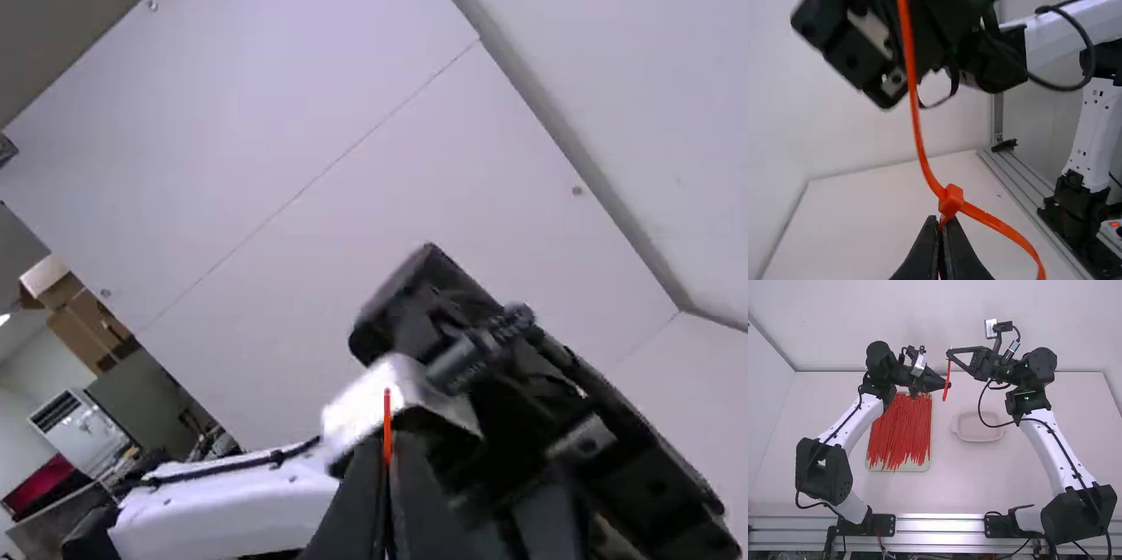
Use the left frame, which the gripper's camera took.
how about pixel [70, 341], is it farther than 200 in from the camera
No
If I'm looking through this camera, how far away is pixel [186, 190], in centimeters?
~81.9 cm
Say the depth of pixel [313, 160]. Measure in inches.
~32.2 in
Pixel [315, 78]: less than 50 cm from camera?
No
